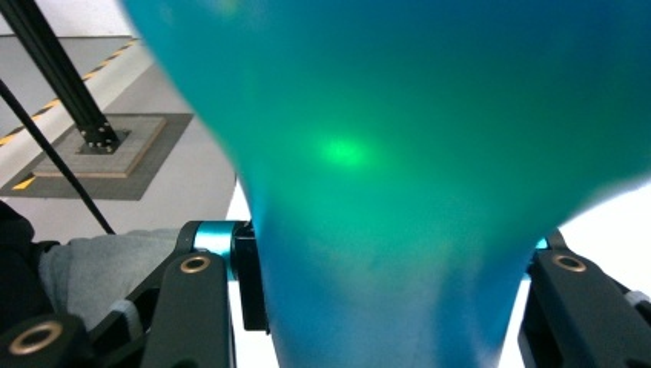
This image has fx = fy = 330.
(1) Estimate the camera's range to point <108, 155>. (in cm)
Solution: About 143.1 centimeters.
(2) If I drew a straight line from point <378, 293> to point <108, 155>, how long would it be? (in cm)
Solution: About 166.9 centimeters.
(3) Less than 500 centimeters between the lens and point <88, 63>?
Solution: Yes.
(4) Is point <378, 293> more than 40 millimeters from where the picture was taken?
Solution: Yes.
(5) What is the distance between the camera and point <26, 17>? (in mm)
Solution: About 1107 millimeters.
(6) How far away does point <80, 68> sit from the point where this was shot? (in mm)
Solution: About 2187 millimeters.
